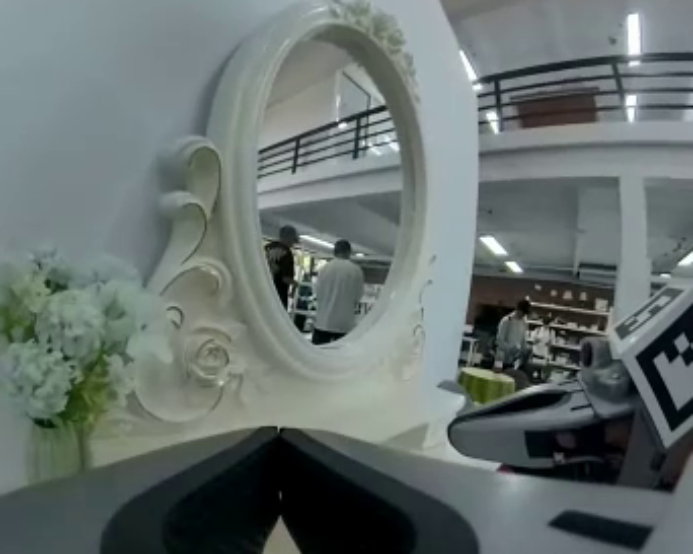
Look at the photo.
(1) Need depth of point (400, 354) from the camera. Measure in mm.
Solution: 680
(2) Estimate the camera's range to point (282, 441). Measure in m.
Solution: 0.096
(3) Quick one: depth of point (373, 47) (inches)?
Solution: 21.2
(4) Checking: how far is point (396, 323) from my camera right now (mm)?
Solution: 637
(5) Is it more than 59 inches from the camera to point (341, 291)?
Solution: yes
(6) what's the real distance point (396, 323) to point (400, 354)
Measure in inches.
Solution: 3.5
